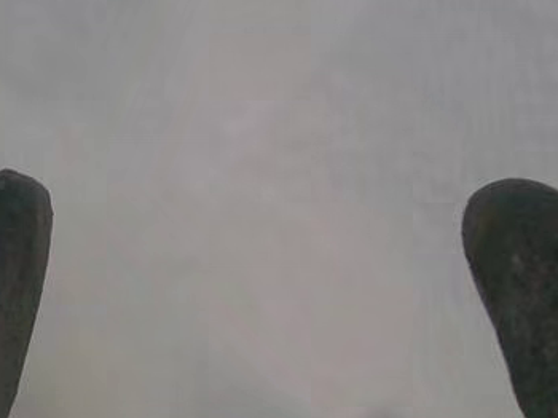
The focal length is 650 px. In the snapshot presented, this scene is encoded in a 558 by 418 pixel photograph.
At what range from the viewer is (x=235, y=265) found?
0.903 feet

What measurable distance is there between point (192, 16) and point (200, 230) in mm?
100

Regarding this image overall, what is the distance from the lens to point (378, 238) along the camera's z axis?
21.1 centimetres

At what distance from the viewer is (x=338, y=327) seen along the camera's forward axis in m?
0.253

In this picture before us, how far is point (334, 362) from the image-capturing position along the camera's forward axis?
27.0cm

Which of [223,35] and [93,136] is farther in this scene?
[93,136]

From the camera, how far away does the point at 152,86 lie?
241 millimetres

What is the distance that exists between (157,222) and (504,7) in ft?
0.625

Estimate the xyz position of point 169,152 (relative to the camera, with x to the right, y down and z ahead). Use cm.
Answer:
(-4.4, -2.3, 25.8)

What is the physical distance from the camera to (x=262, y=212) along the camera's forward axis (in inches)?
9.55

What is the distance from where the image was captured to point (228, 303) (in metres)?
0.297

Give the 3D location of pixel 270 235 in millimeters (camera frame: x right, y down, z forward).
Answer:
(-4, 10, 248)

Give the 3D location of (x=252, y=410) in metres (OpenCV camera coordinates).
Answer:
(-0.014, 0.104, 0.341)

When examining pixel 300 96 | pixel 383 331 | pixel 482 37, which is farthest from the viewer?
pixel 383 331

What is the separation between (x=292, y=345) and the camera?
28.3cm

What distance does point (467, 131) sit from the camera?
17.0 centimetres

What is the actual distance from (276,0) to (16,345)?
129mm

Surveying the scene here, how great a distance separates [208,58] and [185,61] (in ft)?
0.039

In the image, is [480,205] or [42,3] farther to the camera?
[42,3]

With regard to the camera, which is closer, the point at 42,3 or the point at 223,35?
the point at 223,35

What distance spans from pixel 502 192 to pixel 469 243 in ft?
0.039

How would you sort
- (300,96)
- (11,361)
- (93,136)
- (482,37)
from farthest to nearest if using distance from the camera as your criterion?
(93,136) > (300,96) > (482,37) > (11,361)
